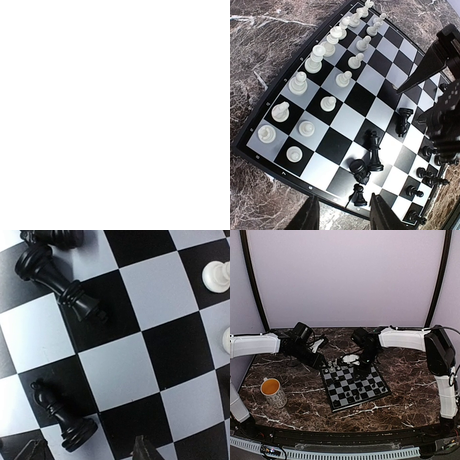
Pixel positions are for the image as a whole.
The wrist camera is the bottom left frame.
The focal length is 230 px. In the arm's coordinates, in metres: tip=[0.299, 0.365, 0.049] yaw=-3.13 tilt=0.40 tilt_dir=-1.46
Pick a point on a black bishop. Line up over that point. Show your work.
Black bishop: pixel (59, 416)
Where the gripper would land: (89, 444)
Error right in the picture ≈ -0.015 m
Error up in the picture ≈ 0.013 m
Picture right, in the arm's axes = (cos(yaw), sin(yaw)) = (cos(-3.13), sin(-3.13)) = (-1.000, -0.012)
Picture up, in the arm's axes = (-sin(yaw), cos(yaw)) = (0.012, -1.000)
Move = error right × picture right + error up × picture up = -0.015 × (-1.000, -0.012) + 0.013 × (0.012, -1.000) = (0.015, -0.013) m
New position = tip + move = (0.299, 0.365) + (0.015, -0.013) = (0.314, 0.352) m
Length of the move = √(0.015² + (-0.013)²) = 0.01985 m
Already lined up (within 0.02 m)? 0.01985 < 0.02, so yes
